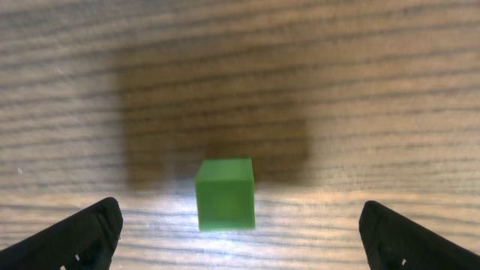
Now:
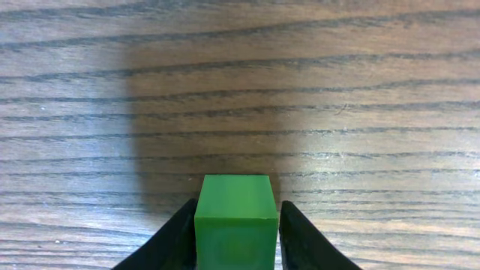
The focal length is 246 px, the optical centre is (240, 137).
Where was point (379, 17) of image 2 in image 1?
[317, 17]
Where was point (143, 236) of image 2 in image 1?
[154, 205]
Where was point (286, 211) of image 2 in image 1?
on the gripper
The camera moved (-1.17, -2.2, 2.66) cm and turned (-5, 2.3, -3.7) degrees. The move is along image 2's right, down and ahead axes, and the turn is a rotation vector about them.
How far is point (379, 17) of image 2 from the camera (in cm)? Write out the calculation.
Same point in image 1: (317, 17)
Lens distortion: small
Without the rotation = (317, 17) rotated by (5, -2.3, 3.7) degrees = (318, -4)
Parallax in x = 318 − 379 = -61 px
Pixels from centre = 318 − 240 = 78 px
Depth = (focal length × move right − pixels from centre × move ahead) ÷ parallax = (246 × (-1.17) − 78 × 2.66) ÷ (-61) = (-287.82 − 207.48) ÷ (-61) = -495.3 ÷ (-61) = 8.1 cm
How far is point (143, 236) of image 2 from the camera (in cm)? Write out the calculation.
Same point in image 1: (154, 205)
Lens distortion: small
Without the rotation = (154, 205) rotated by (5, -2.3, 3.7) degrees = (141, 177)
Parallax in y = 177 − 236 = -59 px
Pixels from centre = 177 − 137 = 40 px
Depth = (focal length × move down − pixels from centre × move ahead) ÷ parallax = (246 × (-2.2) − 40 × 2.66) ÷ (-59) = (-541.2 − 106.4) ÷ (-59) = -647.6 ÷ (-59) = 11.0 cm
